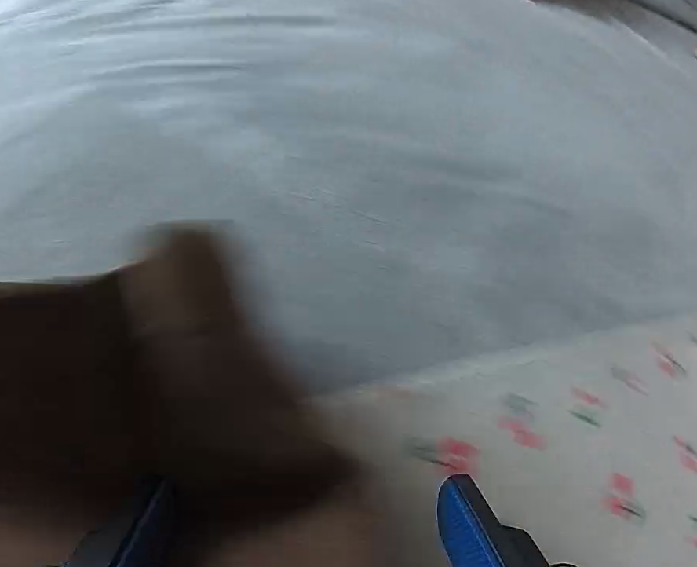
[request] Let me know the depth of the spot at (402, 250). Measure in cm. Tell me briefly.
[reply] Maybe 19.5 centimetres.
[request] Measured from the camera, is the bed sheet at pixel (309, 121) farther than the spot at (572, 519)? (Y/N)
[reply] Y.
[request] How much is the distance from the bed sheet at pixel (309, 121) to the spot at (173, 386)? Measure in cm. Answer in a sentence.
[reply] The distance is about 17.5 centimetres.
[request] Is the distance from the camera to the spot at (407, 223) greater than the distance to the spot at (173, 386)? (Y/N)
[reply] Y.
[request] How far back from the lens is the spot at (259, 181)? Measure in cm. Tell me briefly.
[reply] Somewhere near 21.4 centimetres.
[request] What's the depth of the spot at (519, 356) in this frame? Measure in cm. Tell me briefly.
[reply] 16.7 centimetres or so.
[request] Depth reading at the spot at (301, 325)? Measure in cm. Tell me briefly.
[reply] Roughly 16.5 centimetres.
